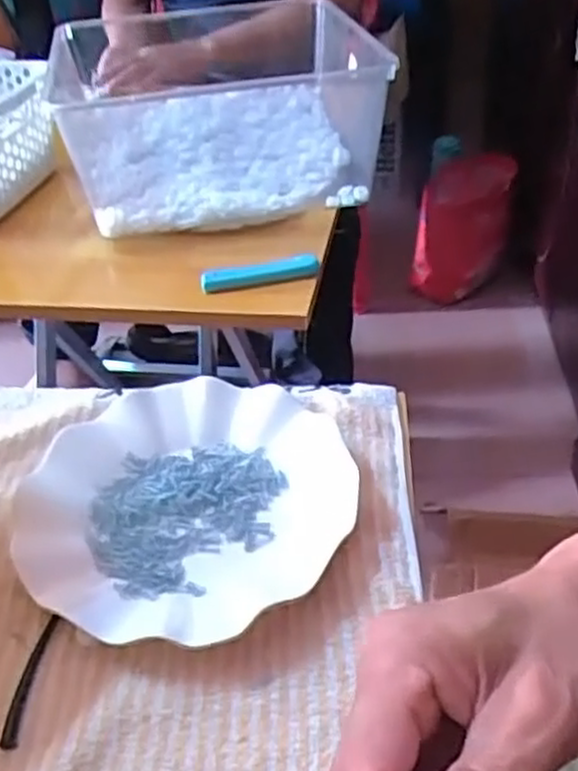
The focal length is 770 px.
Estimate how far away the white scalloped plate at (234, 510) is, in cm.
43.2
